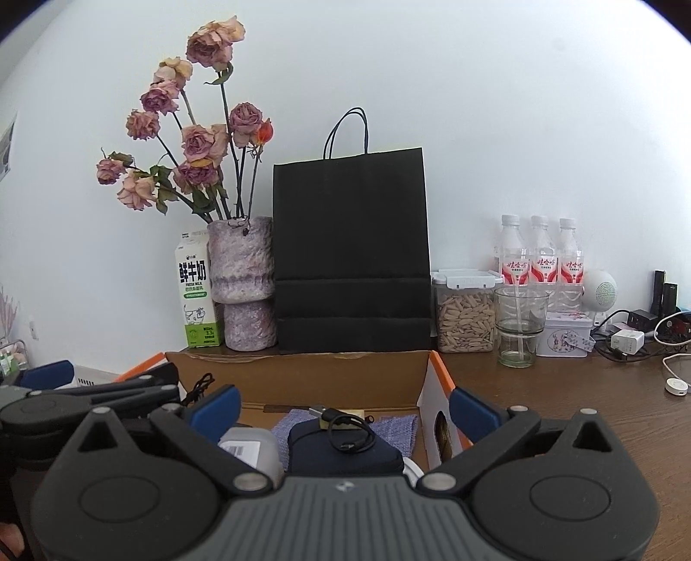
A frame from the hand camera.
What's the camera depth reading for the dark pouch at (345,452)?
Around 18.3 cm.

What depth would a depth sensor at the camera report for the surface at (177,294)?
71.8 cm from the camera.

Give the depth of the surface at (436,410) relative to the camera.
Maybe 27.1 cm.

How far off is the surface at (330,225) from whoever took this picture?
I'd estimate 50.3 cm.

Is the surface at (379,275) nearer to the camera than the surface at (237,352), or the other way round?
Closer: the surface at (379,275)

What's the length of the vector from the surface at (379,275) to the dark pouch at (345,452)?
~35.1 cm

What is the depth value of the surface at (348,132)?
I'd estimate 54.5 cm.

